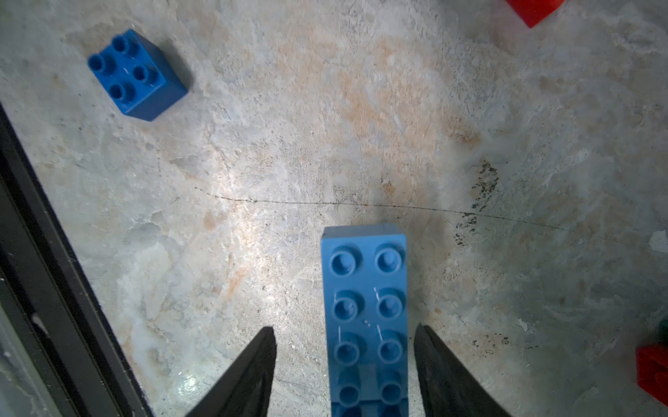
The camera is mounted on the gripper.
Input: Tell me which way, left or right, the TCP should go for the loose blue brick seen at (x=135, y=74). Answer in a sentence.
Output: The side of the gripper that the loose blue brick seen at (x=135, y=74) is on is the left.
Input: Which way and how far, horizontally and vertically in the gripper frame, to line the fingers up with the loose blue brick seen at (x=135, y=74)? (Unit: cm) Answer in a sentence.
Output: The in-plane displacement from the gripper axis to the loose blue brick seen at (x=135, y=74) amounts to 11.1 centimetres left and 9.1 centimetres up.
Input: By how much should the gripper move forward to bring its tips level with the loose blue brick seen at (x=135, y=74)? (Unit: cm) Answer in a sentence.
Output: Moving straight along its axis, the tool tip reaches the level of the loose blue brick seen at (x=135, y=74) after 7.9 centimetres.
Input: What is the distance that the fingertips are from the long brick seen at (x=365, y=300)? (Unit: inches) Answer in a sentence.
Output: The distance separating the long brick seen at (x=365, y=300) from the fingertips is 0.9 inches.
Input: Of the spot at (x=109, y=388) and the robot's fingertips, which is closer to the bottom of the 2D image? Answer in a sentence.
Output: The spot at (x=109, y=388) is closer to the bottom edge than the robot's fingertips.
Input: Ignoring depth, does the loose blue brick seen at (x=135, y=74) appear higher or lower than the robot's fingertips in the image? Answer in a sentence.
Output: In the image, the loose blue brick seen at (x=135, y=74) appears higher than the robot's fingertips.
